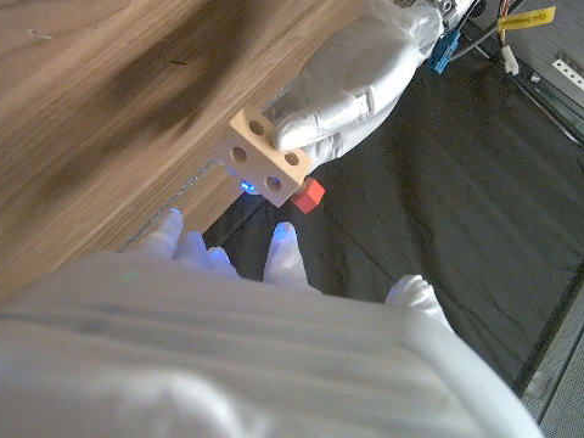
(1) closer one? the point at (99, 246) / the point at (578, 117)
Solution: the point at (99, 246)
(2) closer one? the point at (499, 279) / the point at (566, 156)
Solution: the point at (499, 279)
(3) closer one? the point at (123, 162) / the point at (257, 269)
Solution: the point at (123, 162)
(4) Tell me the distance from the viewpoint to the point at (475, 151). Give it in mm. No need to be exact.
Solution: 900 mm
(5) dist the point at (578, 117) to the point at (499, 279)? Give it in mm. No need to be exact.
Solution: 1690 mm
